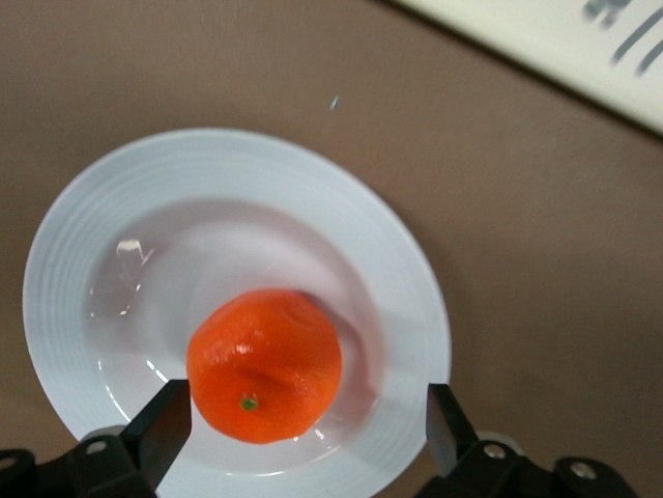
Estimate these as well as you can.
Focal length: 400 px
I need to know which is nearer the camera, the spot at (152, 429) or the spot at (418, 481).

spot at (152, 429)

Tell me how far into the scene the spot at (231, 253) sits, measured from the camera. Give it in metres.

0.211

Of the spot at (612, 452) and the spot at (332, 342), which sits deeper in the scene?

spot at (612, 452)

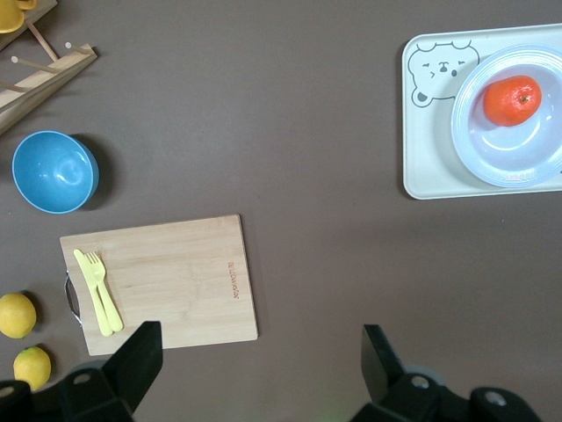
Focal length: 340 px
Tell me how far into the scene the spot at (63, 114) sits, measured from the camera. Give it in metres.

0.584

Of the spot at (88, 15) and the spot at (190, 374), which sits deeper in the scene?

spot at (190, 374)

